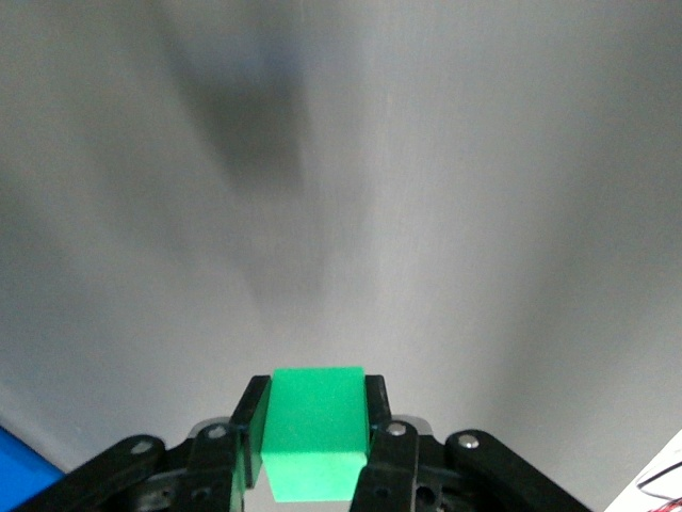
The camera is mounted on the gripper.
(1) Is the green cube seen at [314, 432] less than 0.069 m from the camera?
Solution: Nope
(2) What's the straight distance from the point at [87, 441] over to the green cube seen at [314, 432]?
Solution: 0.342 m
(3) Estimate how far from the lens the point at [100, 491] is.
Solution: 0.093 m
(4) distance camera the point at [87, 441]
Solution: 0.368 m
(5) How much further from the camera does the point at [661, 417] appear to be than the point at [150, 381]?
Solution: 0.074 m
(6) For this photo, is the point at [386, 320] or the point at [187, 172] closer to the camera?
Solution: The point at [187, 172]
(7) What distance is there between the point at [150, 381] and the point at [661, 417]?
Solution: 0.460 m
